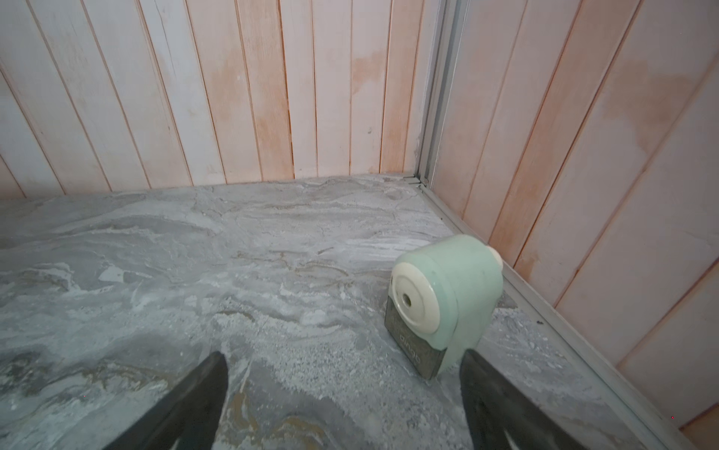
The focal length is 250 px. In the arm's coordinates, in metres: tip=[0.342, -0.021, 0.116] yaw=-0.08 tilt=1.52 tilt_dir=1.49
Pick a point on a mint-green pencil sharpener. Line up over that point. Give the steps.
Mint-green pencil sharpener: pixel (448, 296)
Where the gripper would land: below the image
Gap right in the image ≈ 0.061 m
Gap up in the image ≈ 0.054 m
Image right, in the arm's axes = (cos(yaw), sin(yaw)) = (cos(-0.08), sin(-0.08)) = (0.997, -0.080)
Image up, in the arm's axes = (-sin(yaw), cos(yaw)) = (0.080, 0.997)
Move = gap right × image right + gap up × image up = 0.061 × (0.997, -0.080) + 0.054 × (0.080, 0.997) = (0.065, 0.049) m
Goal = tip + move = (0.342, -0.021) + (0.065, 0.049) = (0.407, 0.028) m
Distance to move = √(0.065² + 0.049²) = 0.081 m
Lined up before the move (within 0.02 m)? 0.081 ≥ 0.02, so no
